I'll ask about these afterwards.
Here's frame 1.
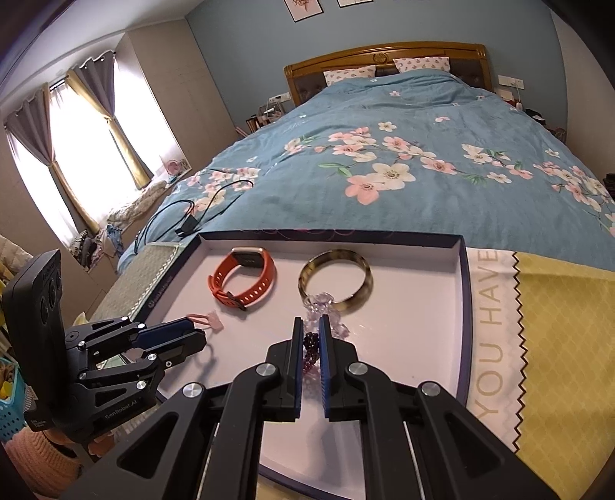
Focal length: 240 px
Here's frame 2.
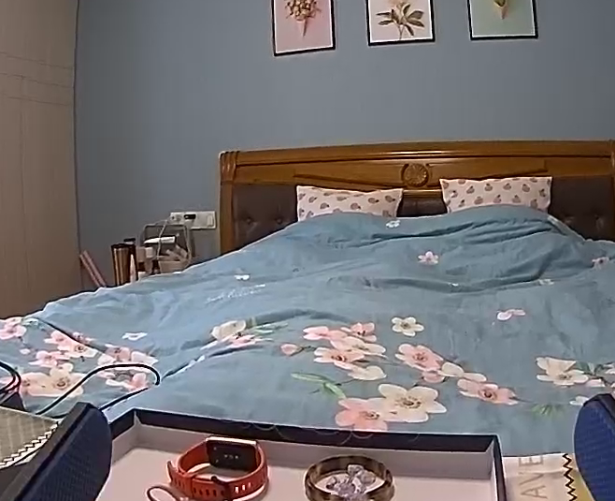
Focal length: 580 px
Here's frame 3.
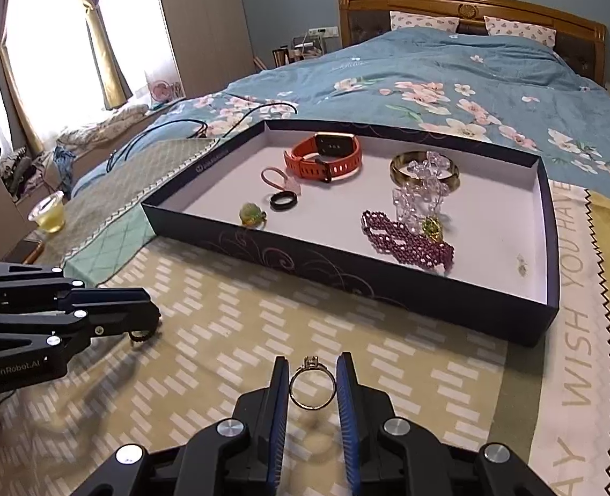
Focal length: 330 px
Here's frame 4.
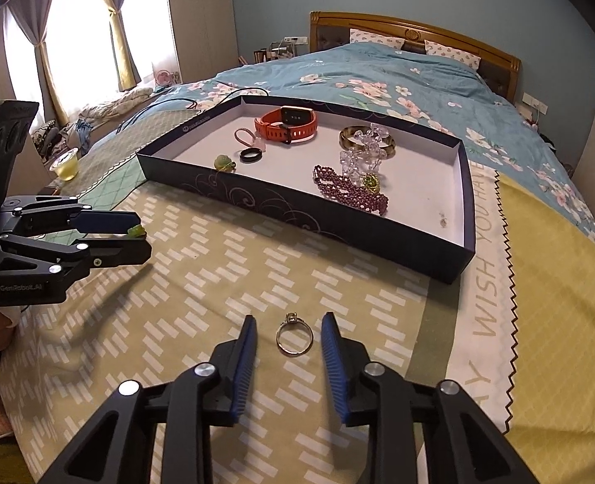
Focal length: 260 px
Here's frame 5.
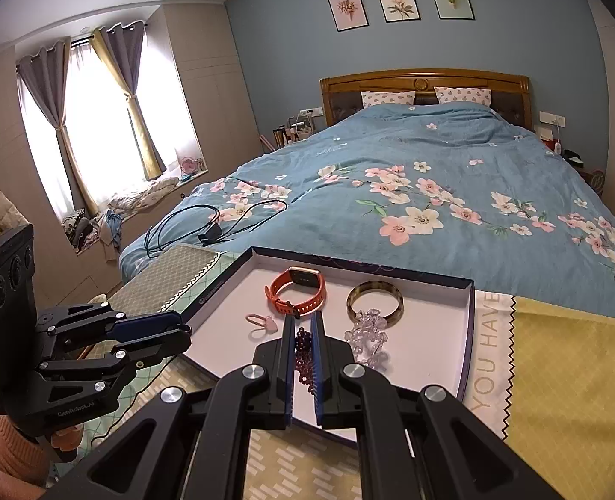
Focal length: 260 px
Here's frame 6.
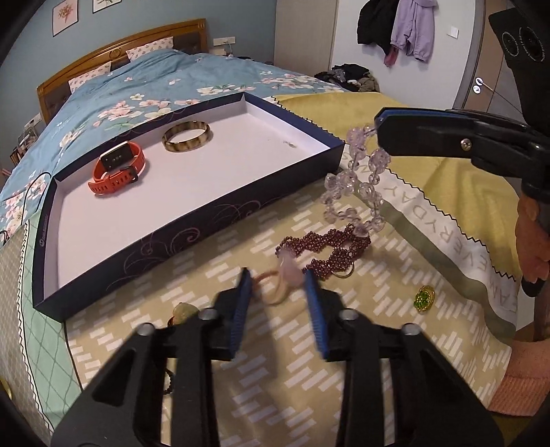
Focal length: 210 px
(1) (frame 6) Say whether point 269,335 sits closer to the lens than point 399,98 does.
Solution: yes
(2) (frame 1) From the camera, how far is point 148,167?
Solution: 75.2 in
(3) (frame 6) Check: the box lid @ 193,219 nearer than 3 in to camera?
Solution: no
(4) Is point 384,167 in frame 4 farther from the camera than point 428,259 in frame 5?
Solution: no
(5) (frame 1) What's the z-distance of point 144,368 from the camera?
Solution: 4.8 in
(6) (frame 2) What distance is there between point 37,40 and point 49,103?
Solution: 13.6 in
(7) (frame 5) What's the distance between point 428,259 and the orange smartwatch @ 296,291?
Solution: 9.9 in
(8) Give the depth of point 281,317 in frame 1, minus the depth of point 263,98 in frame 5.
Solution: -91.6 in
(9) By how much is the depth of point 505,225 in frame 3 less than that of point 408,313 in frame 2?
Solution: 35.4 in
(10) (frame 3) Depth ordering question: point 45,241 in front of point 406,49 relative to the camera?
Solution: yes
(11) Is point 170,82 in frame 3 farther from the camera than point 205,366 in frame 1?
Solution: yes
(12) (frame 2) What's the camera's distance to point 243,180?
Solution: 102.9 in
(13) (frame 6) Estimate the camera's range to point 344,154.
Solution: 8.9 in
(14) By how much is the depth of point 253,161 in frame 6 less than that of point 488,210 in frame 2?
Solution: 72.6 in
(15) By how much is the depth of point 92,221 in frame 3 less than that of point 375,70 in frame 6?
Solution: 36.5 in
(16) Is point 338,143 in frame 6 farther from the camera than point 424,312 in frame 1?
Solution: yes
